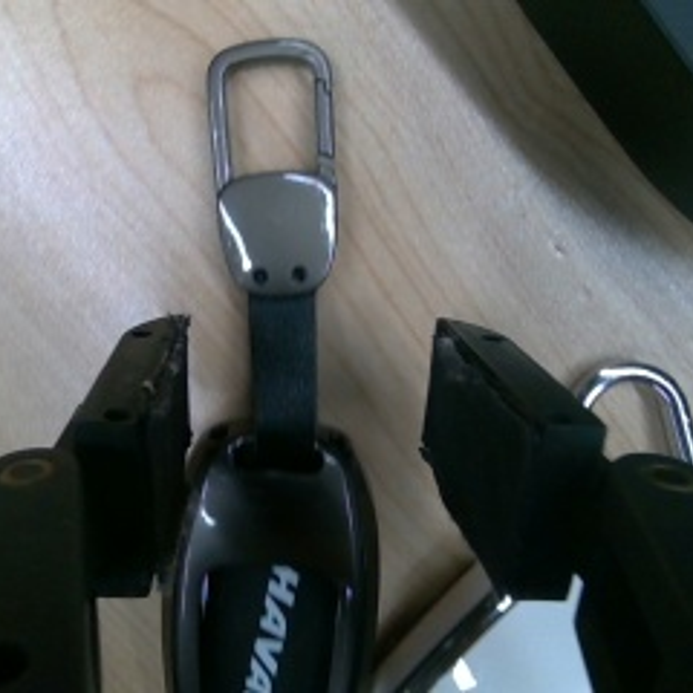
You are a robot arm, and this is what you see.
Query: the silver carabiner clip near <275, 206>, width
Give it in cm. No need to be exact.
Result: 2
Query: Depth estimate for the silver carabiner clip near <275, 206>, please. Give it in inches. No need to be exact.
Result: 4
